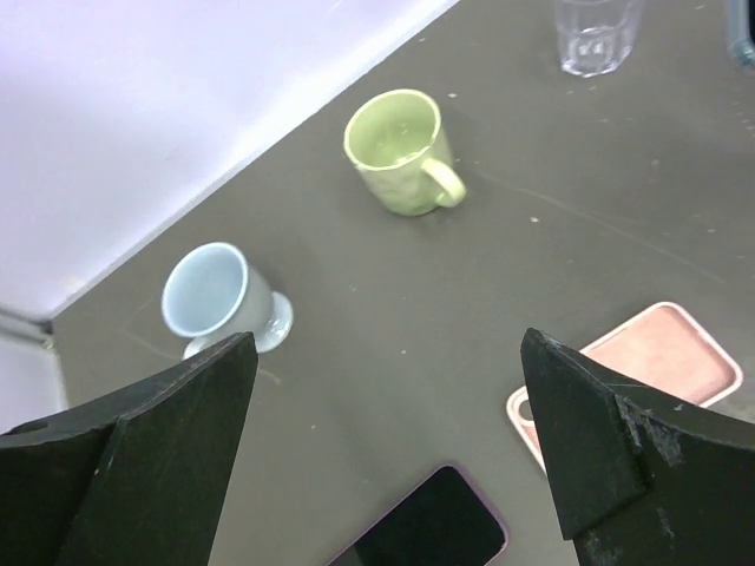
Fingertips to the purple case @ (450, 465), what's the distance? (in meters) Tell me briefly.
Around 0.250 m, I'd say.
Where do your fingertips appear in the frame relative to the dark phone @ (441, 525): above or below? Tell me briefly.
In the frame, the fingertips are above the dark phone @ (441, 525).
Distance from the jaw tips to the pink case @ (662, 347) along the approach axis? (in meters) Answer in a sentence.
The pink case @ (662, 347) is 0.104 m ahead.
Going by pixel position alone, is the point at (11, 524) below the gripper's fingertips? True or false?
True.
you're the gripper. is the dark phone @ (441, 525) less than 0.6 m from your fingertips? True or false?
true
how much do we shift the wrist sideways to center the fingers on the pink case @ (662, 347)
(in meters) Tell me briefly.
Something like 0.206 m right.
